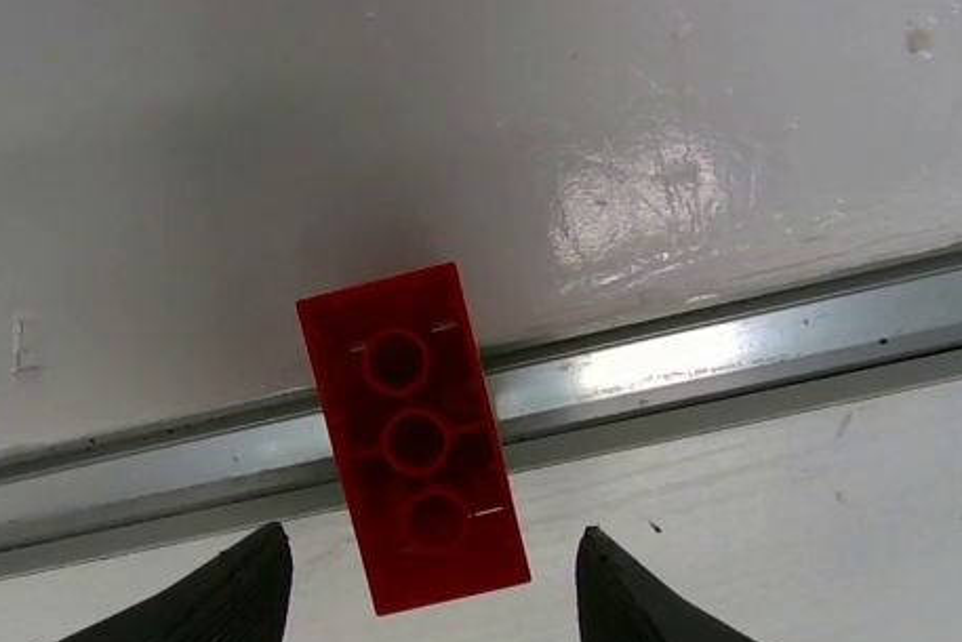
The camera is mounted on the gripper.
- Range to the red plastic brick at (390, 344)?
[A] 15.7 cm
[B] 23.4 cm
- A
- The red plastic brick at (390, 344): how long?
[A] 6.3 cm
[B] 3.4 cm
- A
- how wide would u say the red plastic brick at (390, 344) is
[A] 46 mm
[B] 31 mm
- B
